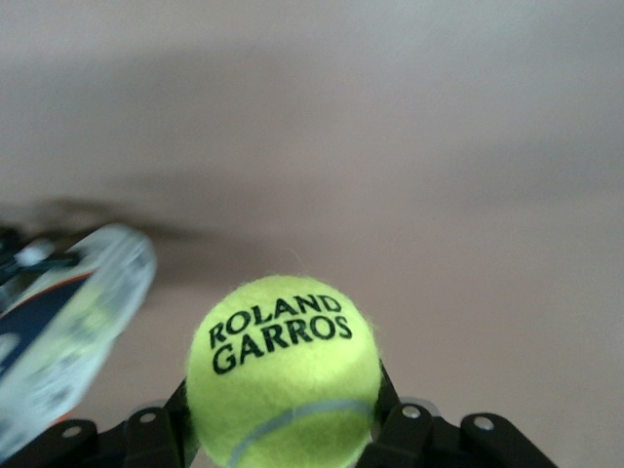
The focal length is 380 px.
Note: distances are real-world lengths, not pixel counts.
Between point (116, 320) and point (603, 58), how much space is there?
1.487 feet

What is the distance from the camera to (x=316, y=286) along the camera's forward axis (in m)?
0.134

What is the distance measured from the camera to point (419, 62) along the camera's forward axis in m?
0.309

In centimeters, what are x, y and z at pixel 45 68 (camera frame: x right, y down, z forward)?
(-21.7, -13.5, 30.2)

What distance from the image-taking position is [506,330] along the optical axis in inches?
17.85

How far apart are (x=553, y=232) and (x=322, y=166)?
25.2 cm

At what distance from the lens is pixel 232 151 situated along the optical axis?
0.339 meters

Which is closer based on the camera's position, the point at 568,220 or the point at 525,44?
the point at 525,44

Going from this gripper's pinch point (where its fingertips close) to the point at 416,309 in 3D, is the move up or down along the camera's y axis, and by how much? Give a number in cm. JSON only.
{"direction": "down", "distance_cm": 2.5}

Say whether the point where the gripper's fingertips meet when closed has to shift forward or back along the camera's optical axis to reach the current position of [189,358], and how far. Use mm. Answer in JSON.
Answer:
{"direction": "back", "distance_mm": 43}

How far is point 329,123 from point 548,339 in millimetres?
382

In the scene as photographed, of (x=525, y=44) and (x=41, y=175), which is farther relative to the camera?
(x=41, y=175)

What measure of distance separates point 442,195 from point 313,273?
153 mm

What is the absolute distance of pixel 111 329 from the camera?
29.1 cm

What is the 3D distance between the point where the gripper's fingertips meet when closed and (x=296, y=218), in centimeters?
22.3

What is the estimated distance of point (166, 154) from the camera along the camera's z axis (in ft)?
1.111

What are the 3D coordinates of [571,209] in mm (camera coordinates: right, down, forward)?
(260, -27, 377)

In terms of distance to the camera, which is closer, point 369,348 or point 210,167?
point 369,348

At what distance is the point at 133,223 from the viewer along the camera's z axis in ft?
1.210

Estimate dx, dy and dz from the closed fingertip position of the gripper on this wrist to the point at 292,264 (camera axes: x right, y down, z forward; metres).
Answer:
(-0.012, -0.029, 0.234)

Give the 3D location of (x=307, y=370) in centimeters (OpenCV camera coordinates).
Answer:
(-0.2, 3.8, 10.7)

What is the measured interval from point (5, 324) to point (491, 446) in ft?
0.903

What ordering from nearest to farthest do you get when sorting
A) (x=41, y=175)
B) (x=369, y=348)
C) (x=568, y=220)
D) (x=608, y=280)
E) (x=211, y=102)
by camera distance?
(x=369, y=348) → (x=211, y=102) → (x=41, y=175) → (x=568, y=220) → (x=608, y=280)

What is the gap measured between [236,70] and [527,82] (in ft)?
0.808

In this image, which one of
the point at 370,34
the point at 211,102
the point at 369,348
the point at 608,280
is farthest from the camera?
the point at 608,280

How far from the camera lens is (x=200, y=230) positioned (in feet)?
1.233

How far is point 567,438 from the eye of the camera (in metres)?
0.561
